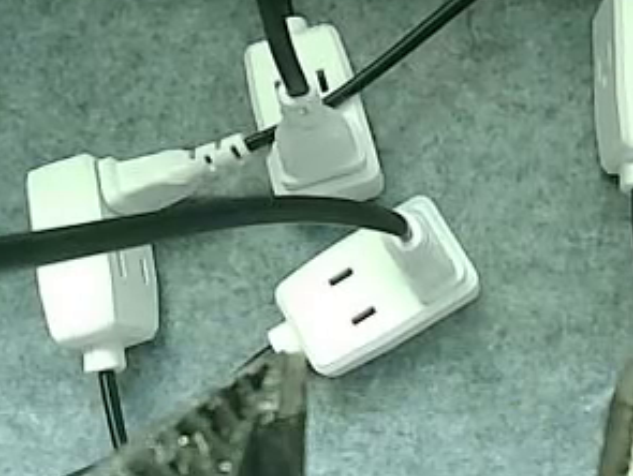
When point x=299, y=288 and point x=179, y=63 are compared by camera distance, the farther is point x=179, y=63.
Comparing point x=24, y=290 and point x=393, y=241, the more distant object is point x=24, y=290.
Relative to the camera, point x=166, y=142 sits at a depth of 28.7 cm.
The estimated depth of point x=479, y=97 from the camera is 27.5 cm.
From the look of it, point x=623, y=324 is 25.7 cm from the camera.
